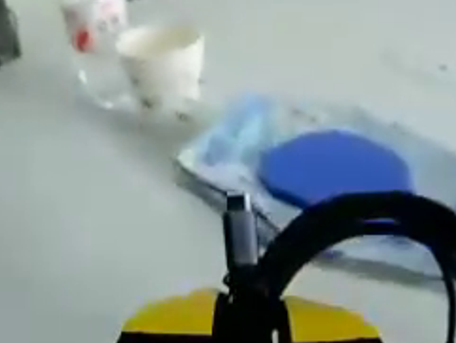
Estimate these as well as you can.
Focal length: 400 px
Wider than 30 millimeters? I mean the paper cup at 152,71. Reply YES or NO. YES
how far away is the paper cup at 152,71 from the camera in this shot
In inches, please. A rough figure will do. 11 inches
